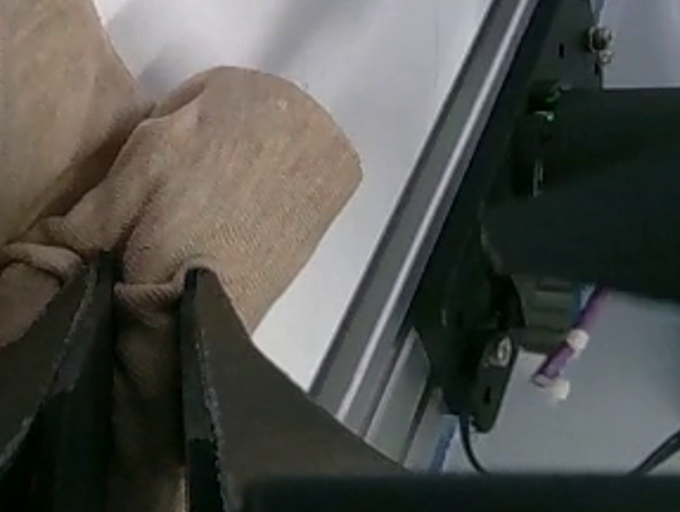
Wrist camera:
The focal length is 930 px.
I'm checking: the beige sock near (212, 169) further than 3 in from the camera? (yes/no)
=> yes
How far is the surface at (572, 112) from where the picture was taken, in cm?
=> 34.5 cm
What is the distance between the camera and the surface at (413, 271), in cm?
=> 29.2 cm
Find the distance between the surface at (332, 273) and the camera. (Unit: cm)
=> 25.0 cm
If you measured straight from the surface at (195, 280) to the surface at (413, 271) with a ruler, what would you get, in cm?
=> 16.4 cm
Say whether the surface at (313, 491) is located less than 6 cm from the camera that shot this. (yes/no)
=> yes
